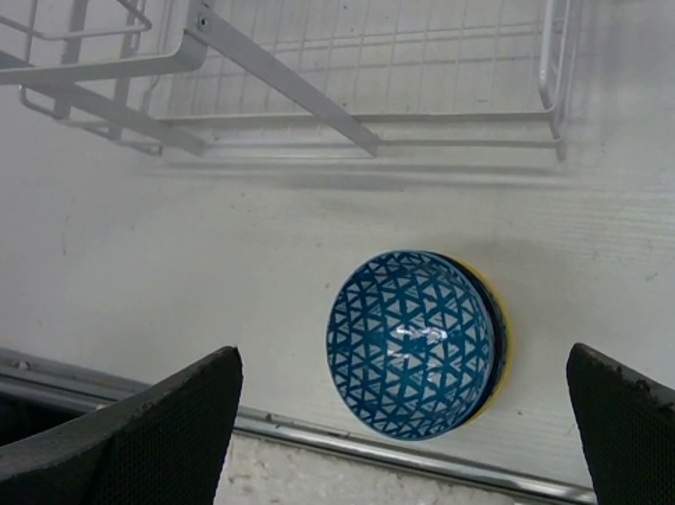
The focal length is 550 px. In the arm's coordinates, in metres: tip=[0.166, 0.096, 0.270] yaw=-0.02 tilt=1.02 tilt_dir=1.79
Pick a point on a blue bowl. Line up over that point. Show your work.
Blue bowl: at (412, 345)
Going straight down, the gripper lands at: (543, 335)
Error right in the picture ≈ -0.085 m
Error up in the picture ≈ -0.008 m
Picture right, in the arm's axes = (cos(yaw), sin(yaw)) = (cos(-0.02), sin(-0.02)) = (1.000, -0.020)
Picture up, in the arm's axes = (-sin(yaw), cos(yaw)) = (0.020, 1.000)
Move = error right * picture right + error up * picture up = -0.085 * (1.000, -0.020) + (-0.008) * (0.020, 1.000) = (-0.085, -0.006) m
Goal = tip + move = (0.166, 0.096) + (-0.085, -0.006) = (0.081, 0.090) m
Length of the move = sqrt((-0.085)^2 + (-0.006)^2) = 0.085 m
Already lined up (within 0.02 m)? 0.085 >= 0.02, so no
